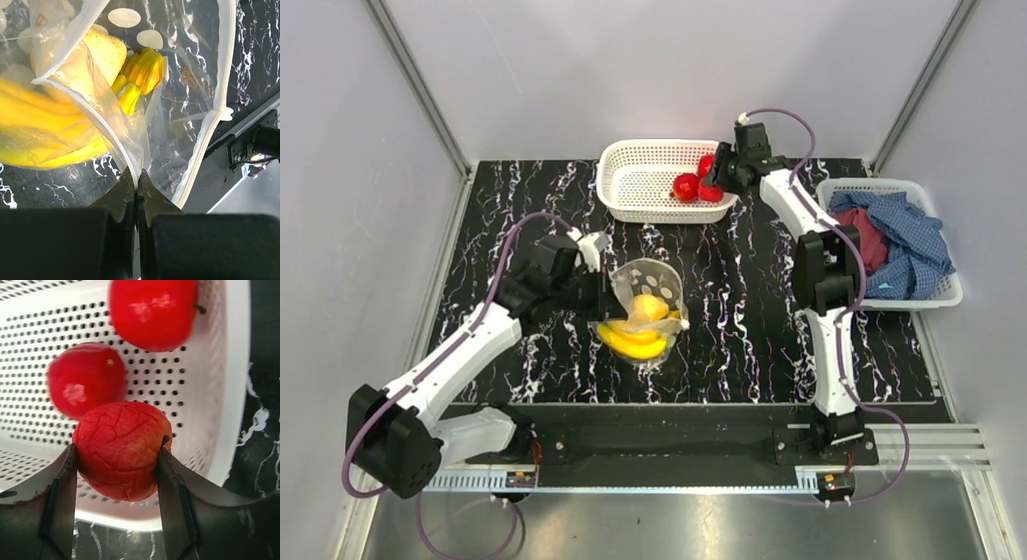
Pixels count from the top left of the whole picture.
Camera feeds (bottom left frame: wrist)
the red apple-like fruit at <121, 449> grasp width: 0.05 metres
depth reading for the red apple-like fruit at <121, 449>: 0.12 metres
